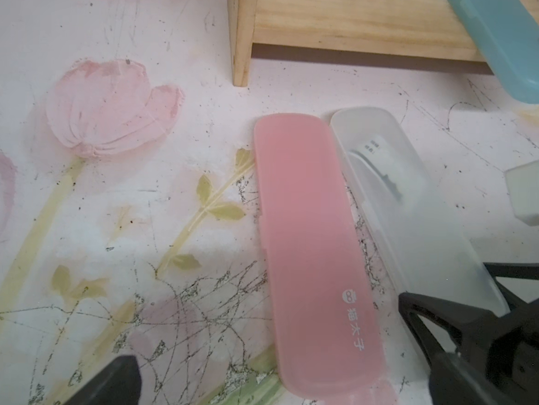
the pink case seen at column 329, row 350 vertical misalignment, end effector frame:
down: 9.3 cm
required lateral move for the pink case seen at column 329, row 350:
right
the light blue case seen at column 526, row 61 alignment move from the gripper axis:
right: 22.8 cm, then up: 6.2 cm
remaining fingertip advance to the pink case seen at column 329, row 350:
8.0 cm
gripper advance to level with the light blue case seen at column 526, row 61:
25.2 cm
